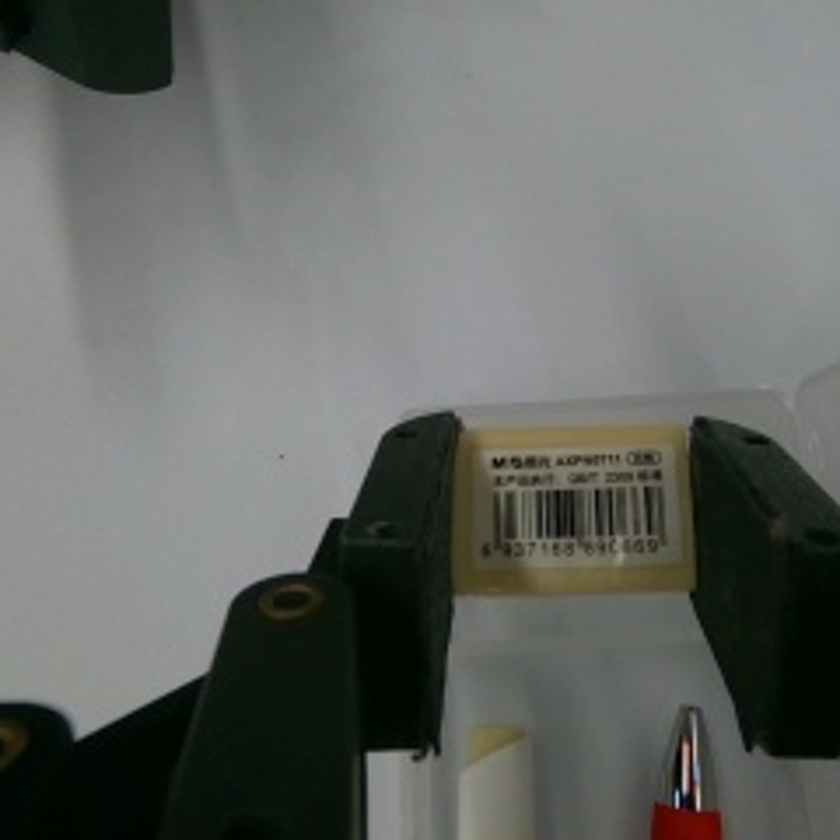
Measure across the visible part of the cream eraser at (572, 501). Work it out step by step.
Real size ≈ 1.9 cm
Edge pixels: (572, 428), (572, 593)
Size in pixels = 593 - 428 = 165 px
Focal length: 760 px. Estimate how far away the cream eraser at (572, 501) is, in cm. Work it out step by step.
Distance = focal length · real size / size in pixels = 760 · 1.9 / 165 = 8.8 cm
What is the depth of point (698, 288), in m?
0.170
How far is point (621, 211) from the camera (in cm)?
17.7
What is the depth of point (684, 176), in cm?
18.0
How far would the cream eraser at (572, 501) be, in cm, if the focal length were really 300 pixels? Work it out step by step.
Distance = focal length · real size / size in pixels = 300 · 1.9 / 165 = 3.5 cm
